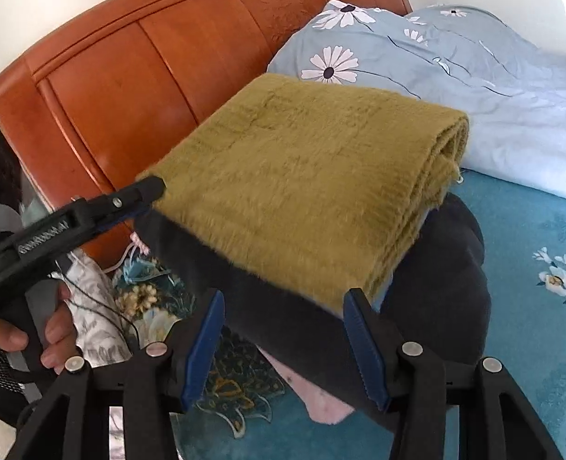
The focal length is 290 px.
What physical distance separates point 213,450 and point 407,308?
0.296 m

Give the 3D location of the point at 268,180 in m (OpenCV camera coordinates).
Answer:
(-0.010, -0.035, 0.198)

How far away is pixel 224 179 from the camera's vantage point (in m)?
0.218

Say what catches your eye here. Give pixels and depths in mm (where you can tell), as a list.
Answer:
- teal floral bedsheet [561, 367]
- dark garment [283, 311]: 205 mm

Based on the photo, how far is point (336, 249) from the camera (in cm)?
15.4

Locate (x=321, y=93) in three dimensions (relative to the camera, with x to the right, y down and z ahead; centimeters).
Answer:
(3.6, -12.6, 24.0)

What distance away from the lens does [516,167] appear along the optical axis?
0.367 meters

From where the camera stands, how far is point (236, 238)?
7.25 inches

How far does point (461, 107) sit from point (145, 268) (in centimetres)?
76.0

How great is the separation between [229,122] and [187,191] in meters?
0.092

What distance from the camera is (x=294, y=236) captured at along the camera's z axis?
16.7 centimetres

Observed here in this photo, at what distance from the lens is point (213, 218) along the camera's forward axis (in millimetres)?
200

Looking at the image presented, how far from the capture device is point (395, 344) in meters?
0.078

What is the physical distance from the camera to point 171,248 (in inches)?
11.74

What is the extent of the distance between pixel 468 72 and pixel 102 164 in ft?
3.155

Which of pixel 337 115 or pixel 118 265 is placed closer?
pixel 337 115

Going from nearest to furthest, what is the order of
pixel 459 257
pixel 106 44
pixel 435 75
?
pixel 459 257 < pixel 106 44 < pixel 435 75

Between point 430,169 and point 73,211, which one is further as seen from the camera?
point 430,169
